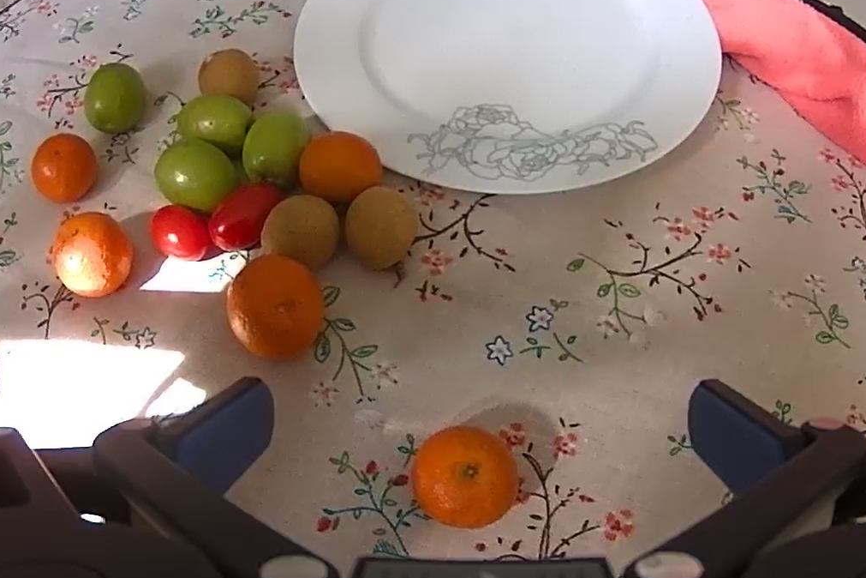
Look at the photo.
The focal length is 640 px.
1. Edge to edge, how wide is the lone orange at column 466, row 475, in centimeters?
3.3 centimeters.
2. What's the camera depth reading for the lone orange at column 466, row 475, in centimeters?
17.5 centimeters.
